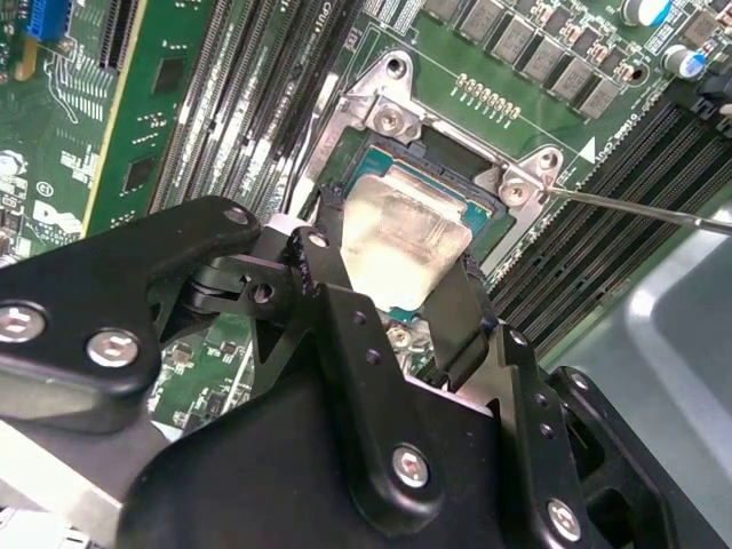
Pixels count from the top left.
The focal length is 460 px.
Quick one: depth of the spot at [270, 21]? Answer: approx. 120 mm
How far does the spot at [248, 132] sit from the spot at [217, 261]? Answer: approx. 56 mm
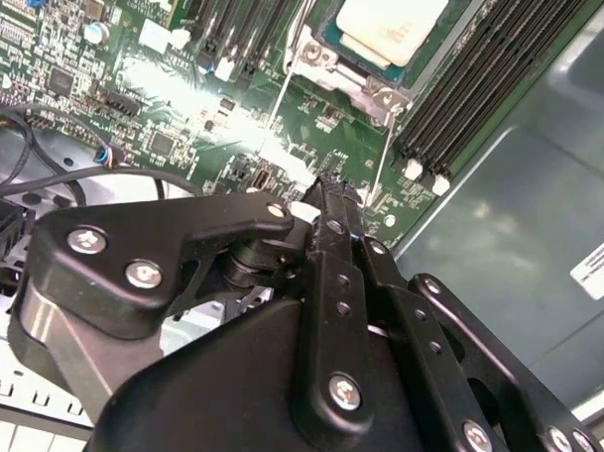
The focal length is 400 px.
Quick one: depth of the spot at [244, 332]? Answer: approx. 73 mm
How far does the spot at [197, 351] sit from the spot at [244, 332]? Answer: approx. 10 mm
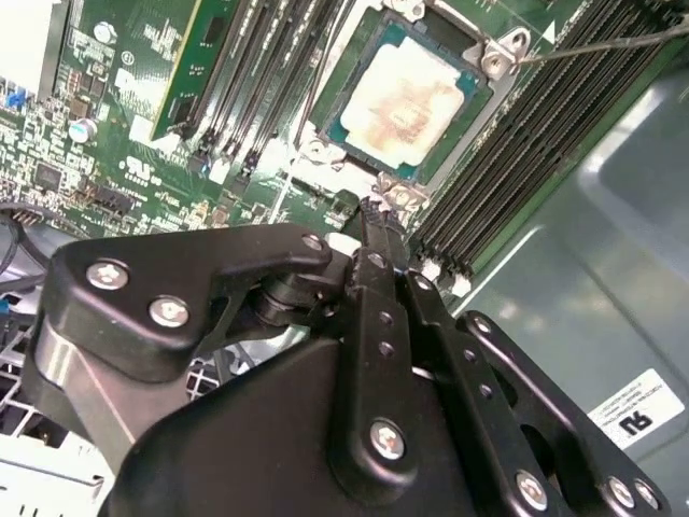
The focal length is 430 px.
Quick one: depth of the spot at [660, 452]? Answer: approx. 126 mm
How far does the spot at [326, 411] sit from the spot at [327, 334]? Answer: approx. 30 mm
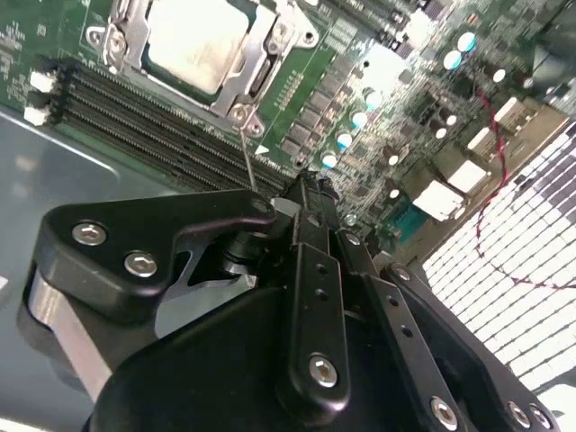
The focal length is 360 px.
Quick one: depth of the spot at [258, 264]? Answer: approx. 112 mm
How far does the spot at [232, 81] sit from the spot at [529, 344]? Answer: approx. 174 mm
